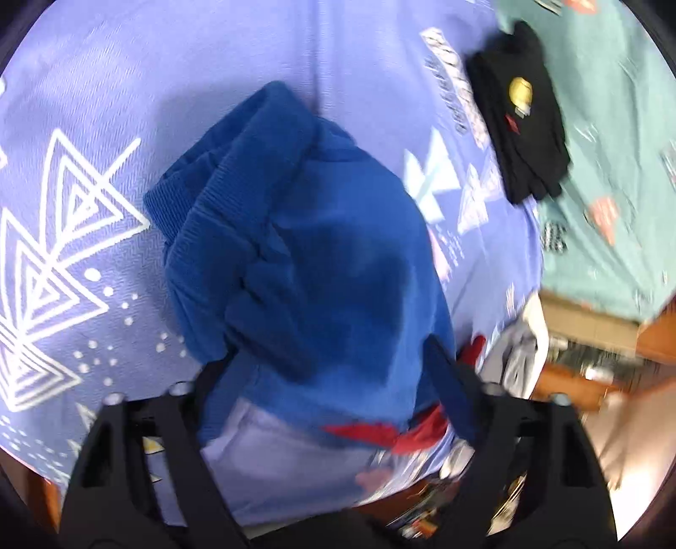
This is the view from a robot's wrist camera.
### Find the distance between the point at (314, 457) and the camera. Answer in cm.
22.7 cm

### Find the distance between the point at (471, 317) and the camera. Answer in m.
0.433 m

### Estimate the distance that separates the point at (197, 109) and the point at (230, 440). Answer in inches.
9.0 in

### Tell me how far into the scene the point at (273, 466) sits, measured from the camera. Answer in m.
0.192 m

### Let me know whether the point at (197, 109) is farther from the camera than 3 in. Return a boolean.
true

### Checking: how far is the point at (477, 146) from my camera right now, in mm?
283 mm

